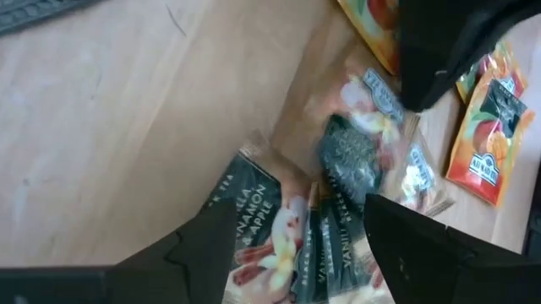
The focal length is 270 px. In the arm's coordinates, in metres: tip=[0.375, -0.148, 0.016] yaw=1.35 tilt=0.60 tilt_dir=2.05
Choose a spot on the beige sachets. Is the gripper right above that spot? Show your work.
Beige sachets: pixel (338, 203)
Going straight down, the gripper lands at: (280, 198)
Error right in the picture ≈ 0.027 m
Error up in the picture ≈ -0.003 m
Picture right, in the arm's axes = (cos(yaw), sin(yaw)) = (cos(1.35), sin(1.35)) = (0.219, 0.976)
Picture up, in the arm's axes = (-sin(yaw), cos(yaw)) = (-0.976, 0.219)
Move = error right × picture right + error up × picture up = 0.027 × (0.219, 0.976) + (-0.003) × (-0.976, 0.219) = (0.009, 0.026) m
New position = tip + move = (0.375, -0.148) + (0.009, 0.026) = (0.384, -0.122) m
Length of the move = √(0.009² + 0.026²) = 0.028 m
Lined up (within 0.02 m)? 0.028 ≥ 0.02, so no
